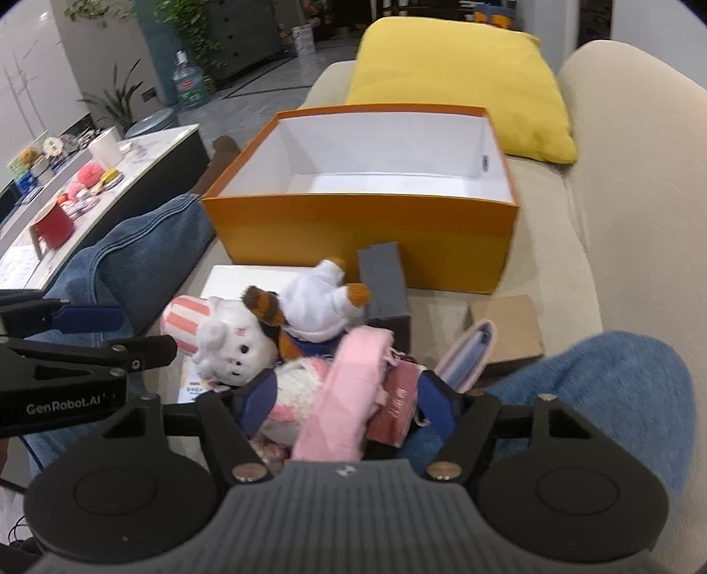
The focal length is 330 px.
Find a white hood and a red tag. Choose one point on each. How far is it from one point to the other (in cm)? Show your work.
White hood: pixel (323, 305), depth ≈ 19.3 cm
Red tag: pixel (398, 406), depth ≈ 18.5 cm
Gap across the image ≈ 7.3 cm
Depth gap = 19.3 - 18.5 = 0.8 cm
Total distance = sqrt(gap across the image^2 + depth gap^2) = sqrt(7.3^2 + 0.8^2) = 7.3 cm
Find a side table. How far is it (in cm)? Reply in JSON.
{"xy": [133, 150], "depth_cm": 87.0}
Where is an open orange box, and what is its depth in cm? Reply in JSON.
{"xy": [354, 239], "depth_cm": 31.1}
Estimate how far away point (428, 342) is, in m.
0.304
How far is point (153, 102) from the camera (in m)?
2.085
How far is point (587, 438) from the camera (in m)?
0.060
